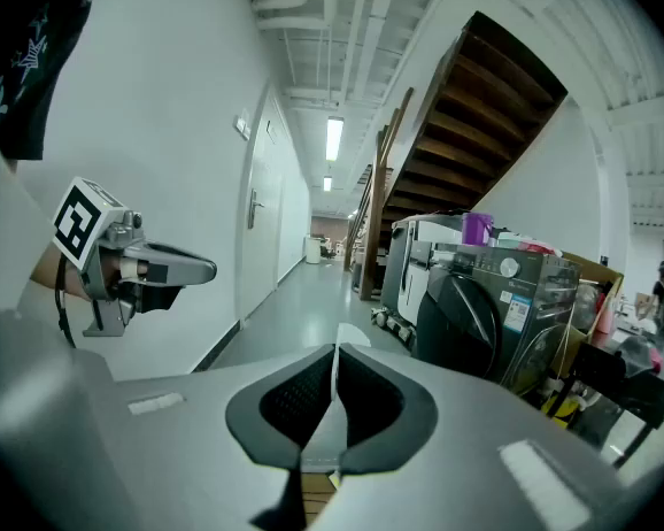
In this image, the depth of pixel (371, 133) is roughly 88.0in.
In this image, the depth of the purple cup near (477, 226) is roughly 26.5in.
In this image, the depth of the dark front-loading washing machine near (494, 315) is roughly 17.4in.
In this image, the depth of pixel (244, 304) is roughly 54.7in.
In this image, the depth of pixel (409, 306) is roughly 48.6in.
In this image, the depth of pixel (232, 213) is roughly 42.9in.
